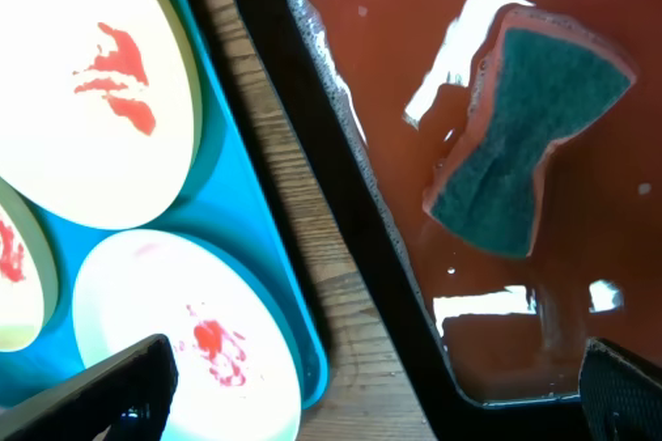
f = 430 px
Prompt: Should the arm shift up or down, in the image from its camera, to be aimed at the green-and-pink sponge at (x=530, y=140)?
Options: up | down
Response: up

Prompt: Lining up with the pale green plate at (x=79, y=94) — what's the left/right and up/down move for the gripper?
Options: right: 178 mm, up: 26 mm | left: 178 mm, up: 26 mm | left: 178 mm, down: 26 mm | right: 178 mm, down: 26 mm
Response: left: 178 mm, up: 26 mm

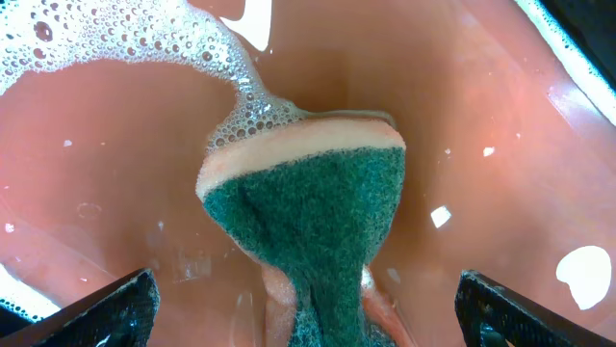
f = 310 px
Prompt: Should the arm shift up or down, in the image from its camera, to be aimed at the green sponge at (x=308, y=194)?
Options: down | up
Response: up

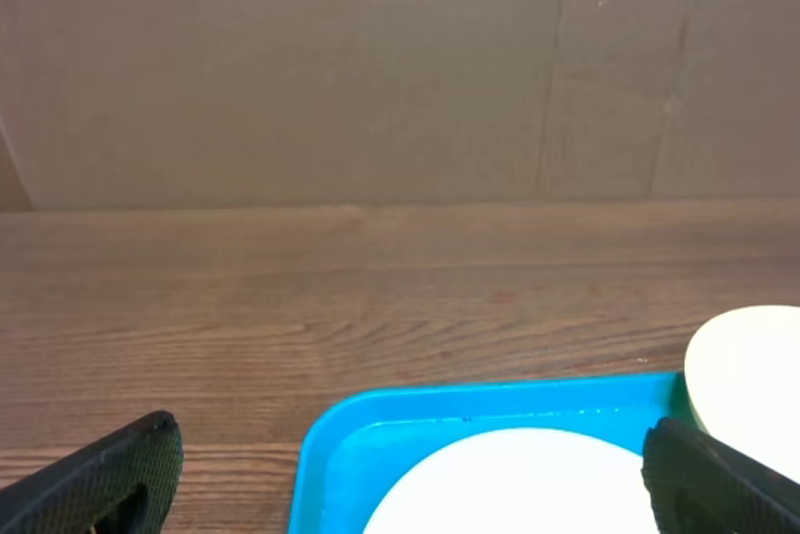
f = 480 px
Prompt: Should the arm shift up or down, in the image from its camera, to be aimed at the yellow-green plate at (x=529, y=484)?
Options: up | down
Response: down

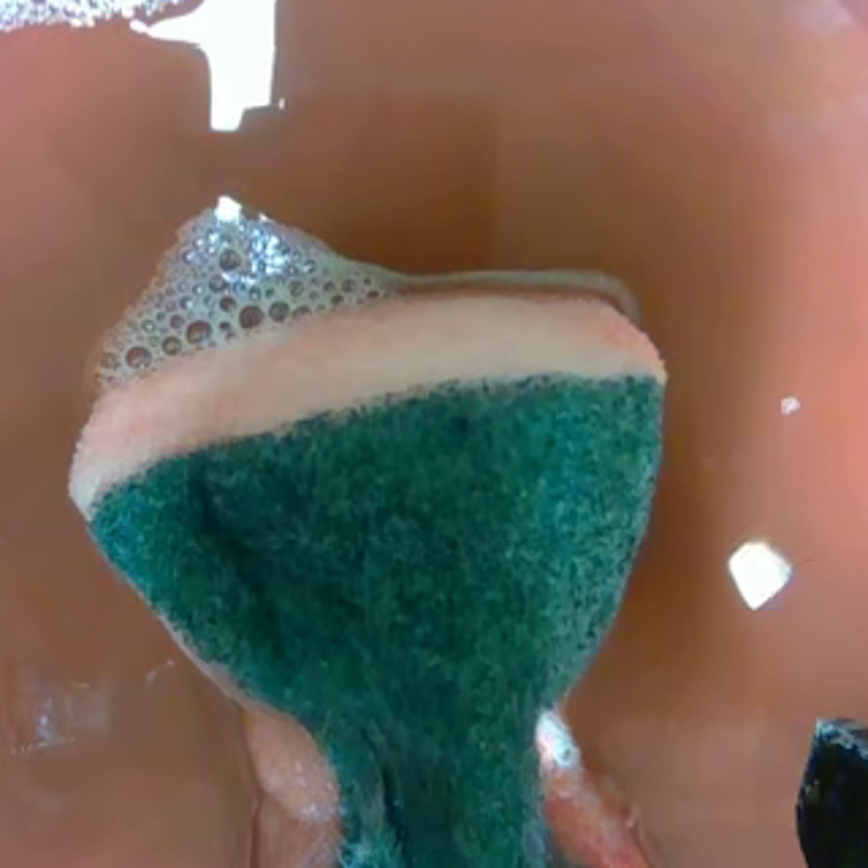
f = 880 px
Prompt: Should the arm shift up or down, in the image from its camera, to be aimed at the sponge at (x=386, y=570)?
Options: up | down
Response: up

